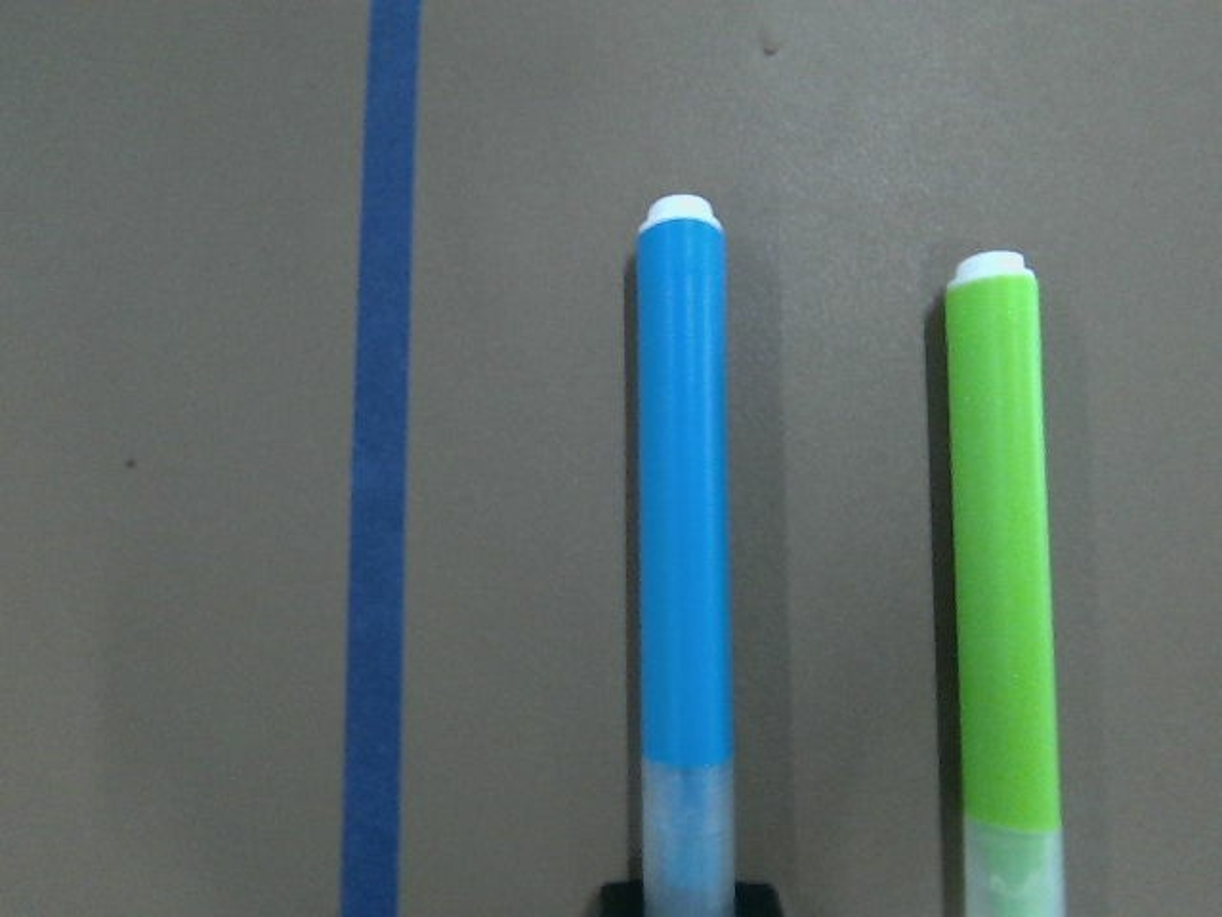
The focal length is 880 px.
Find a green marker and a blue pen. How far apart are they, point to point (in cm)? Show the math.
Green marker: pixel (1003, 583), depth ≈ 14.7 cm
Blue pen: pixel (680, 247), depth ≈ 15.4 cm
Offset in the image plane ≈ 7.8 cm
Depth offset = 15.4 − 14.7 = 0.7 cm
Distance = √(offset in the image plane² + depth offset²) = √(7.8² + 0.7²) = 7.8 cm
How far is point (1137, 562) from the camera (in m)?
0.159
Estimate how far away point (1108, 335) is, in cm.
16.5
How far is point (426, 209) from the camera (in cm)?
17.0
